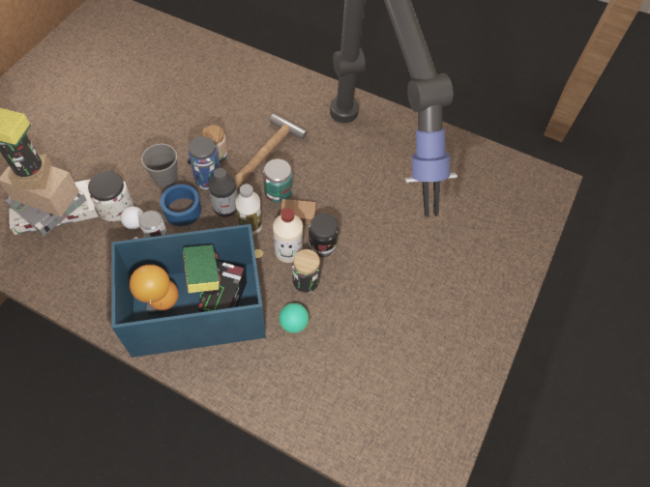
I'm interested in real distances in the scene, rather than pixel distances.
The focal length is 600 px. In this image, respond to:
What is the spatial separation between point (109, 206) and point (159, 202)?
136 mm

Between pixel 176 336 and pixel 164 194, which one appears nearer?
pixel 176 336

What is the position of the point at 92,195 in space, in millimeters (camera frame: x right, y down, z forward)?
(-555, -114, 1414)

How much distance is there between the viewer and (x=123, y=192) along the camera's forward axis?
1.441 metres

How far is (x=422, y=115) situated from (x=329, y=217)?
357mm

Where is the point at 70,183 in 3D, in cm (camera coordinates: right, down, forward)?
(-60.9, -14.4, 141.4)

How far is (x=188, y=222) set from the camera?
1492mm

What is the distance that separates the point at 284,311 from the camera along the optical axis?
132.7cm

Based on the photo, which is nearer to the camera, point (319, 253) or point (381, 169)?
point (319, 253)

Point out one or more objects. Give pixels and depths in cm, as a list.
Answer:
- bottle (222, 192): 143.2 cm
- cup (161, 161): 156.1 cm
- jar (323, 235): 138.7 cm
- sponge (200, 269): 125.9 cm

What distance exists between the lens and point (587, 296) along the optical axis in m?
2.285

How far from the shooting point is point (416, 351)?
1.357 m

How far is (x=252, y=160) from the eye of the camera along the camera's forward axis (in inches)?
62.21

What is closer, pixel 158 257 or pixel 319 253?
pixel 158 257

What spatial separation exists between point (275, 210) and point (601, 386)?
4.430ft

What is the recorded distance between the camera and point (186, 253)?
1280mm

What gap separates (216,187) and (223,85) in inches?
18.14

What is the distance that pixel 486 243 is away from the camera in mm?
1508
